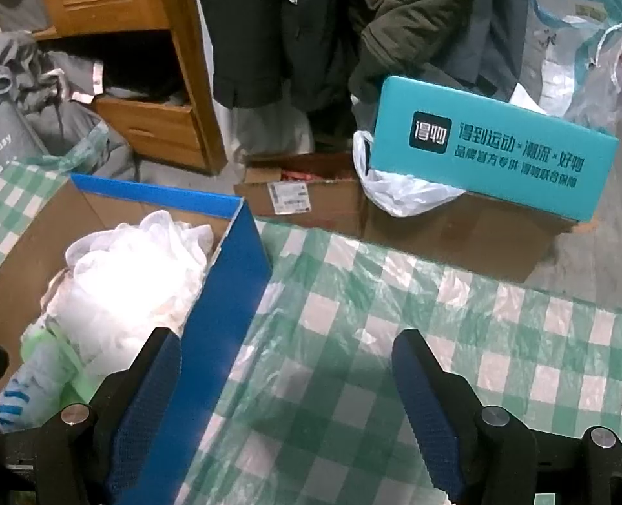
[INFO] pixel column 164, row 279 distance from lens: 277 millimeters
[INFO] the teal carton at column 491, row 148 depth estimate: 472 millimeters
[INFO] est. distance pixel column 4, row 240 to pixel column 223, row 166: 637 millimeters
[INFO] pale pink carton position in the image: Not found
